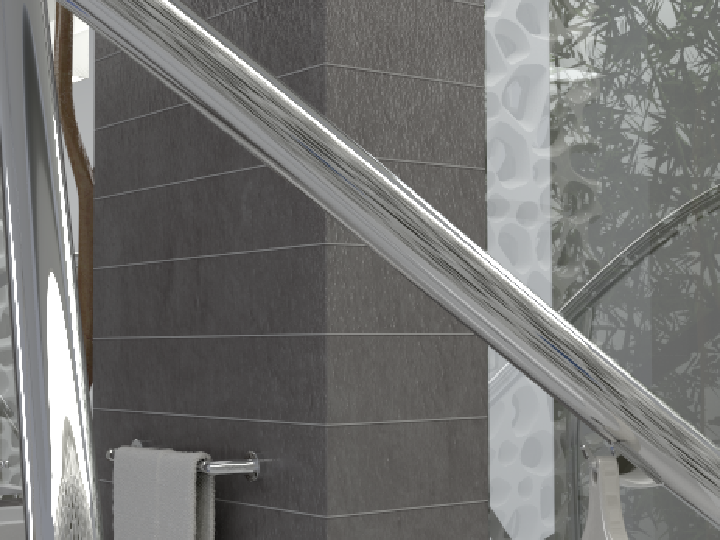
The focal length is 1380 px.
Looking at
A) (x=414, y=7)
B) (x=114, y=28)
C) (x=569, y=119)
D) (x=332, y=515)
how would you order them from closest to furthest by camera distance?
(x=114, y=28) → (x=332, y=515) → (x=414, y=7) → (x=569, y=119)

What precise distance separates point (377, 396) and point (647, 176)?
710 mm

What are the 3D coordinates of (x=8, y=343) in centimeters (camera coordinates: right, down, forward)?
(-106, 22, 428)

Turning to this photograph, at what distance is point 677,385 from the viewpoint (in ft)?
8.10

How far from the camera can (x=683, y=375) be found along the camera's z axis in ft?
8.14

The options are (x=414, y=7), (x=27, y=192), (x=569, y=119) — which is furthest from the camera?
(x=569, y=119)

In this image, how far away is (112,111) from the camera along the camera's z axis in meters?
2.64

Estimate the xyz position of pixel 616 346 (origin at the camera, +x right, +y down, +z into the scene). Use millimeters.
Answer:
(449, 133, 2384)

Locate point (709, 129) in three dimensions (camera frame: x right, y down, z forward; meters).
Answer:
(0.66, -0.26, 2.55)

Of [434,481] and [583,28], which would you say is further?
[583,28]

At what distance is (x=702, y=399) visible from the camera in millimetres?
2508

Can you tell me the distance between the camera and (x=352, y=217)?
1.10m

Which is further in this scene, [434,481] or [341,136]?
[434,481]

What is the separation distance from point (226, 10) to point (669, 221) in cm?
87

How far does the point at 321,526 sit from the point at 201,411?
39cm

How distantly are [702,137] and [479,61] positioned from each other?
0.55 metres

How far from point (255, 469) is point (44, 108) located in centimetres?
133

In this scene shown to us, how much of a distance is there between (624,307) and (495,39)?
53 cm

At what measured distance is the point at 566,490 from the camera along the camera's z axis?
230 centimetres

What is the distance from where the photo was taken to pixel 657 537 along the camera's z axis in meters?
2.42

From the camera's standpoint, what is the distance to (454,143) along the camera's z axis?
2193 millimetres

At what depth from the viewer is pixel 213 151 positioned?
7.63ft
